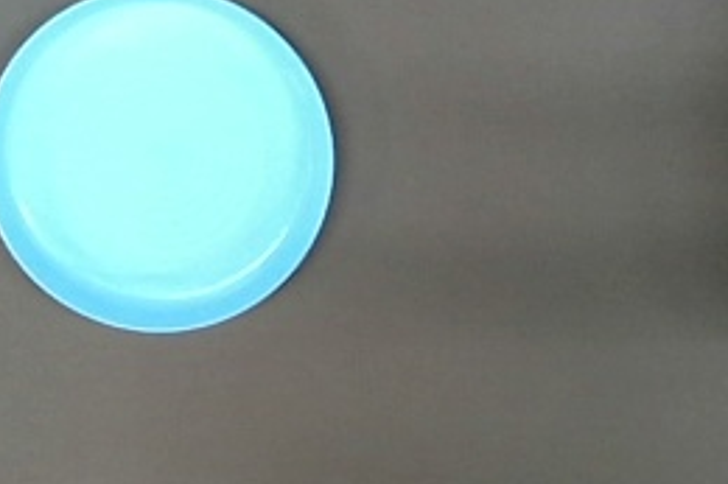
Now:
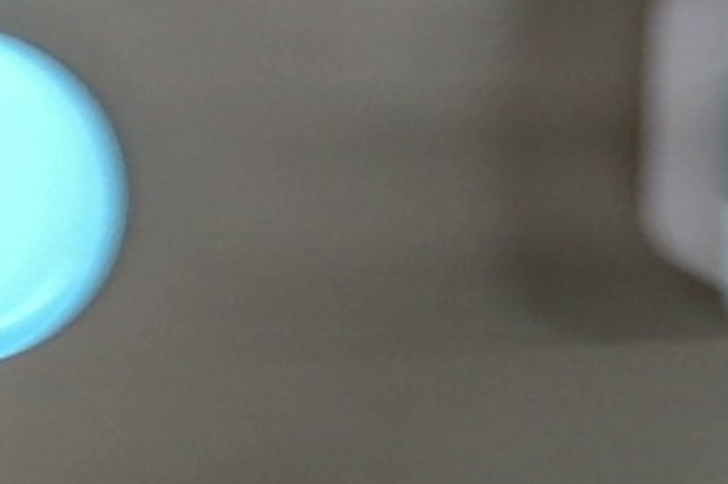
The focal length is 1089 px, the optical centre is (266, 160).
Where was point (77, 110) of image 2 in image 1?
[299, 73]
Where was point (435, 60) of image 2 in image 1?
[685, 25]
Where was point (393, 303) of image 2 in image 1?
[627, 287]
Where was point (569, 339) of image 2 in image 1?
out of view
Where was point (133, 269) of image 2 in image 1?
[351, 240]
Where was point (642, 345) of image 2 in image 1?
out of view
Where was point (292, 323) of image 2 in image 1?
[516, 302]
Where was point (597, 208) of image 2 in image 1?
out of view
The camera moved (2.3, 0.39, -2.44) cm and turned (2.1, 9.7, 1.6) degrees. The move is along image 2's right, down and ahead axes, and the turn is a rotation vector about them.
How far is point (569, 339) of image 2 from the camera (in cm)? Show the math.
In image 1: out of view, so can't triangulate
Depth by eye ~ 67.2 cm
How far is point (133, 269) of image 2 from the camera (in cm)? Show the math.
In image 1: (351, 240)
Lens distortion: small
With the camera's turn undone = (351, 240) rotated by (-2.1, -9.7, -1.6) degrees = (169, 281)
Shift in x = 169 - 133 = 36 px
Pixels from centre = 169 - 266 = -97 px
Depth = (focal length * move right - pixels from centre * move ahead) / shift = (1089 * 2.3 - (-97) * (-2.44)) / 36 = (2504.7 - 236.68) / 36 = 2268.02 / 36 = 63.0 cm
